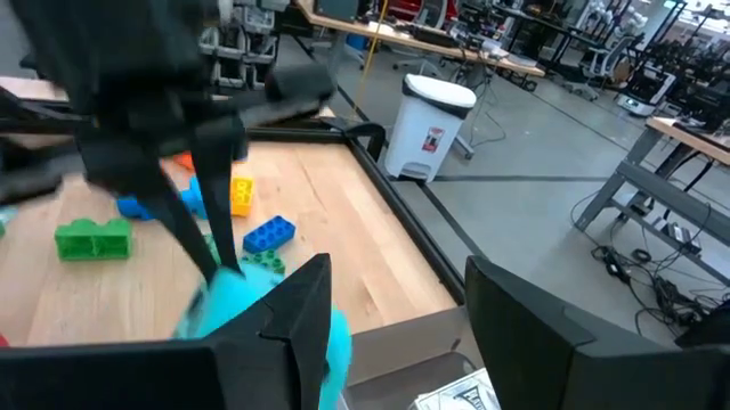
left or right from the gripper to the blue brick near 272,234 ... Left
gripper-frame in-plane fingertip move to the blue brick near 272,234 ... Left 13.1 centimetres, then down 14.0 centimetres
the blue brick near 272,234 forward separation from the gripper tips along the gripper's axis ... 32.8 centimetres
